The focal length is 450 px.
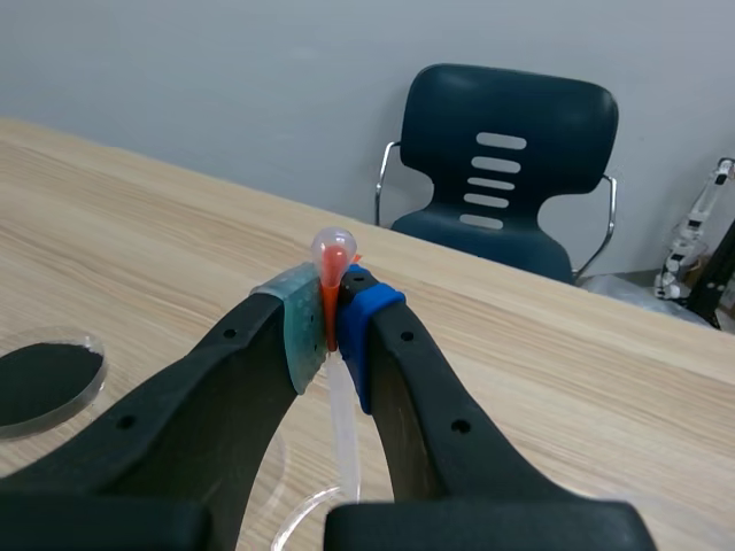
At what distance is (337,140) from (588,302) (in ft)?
2.56

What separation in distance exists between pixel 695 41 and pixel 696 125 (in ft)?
0.69

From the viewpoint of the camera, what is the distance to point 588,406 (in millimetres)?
323

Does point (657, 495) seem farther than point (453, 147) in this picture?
No

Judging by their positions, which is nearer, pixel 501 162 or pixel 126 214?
pixel 126 214

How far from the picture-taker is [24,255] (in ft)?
1.36

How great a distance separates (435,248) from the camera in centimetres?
48.0

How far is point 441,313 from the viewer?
39.4 cm

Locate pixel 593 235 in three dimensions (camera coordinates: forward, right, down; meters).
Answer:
(1.170, 0.571, -0.097)

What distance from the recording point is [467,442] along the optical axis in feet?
0.20

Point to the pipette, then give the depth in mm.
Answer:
(335, 249), 114 mm

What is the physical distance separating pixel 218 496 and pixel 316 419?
0.23m

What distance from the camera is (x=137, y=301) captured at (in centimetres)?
37.6

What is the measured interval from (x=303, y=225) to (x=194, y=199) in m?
0.14

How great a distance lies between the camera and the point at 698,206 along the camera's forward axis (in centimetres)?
124.8

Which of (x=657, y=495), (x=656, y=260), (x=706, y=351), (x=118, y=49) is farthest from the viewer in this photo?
(x=656, y=260)

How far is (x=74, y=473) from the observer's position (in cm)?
5.5

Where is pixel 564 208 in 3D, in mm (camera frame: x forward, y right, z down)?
(1123, 476, -162)
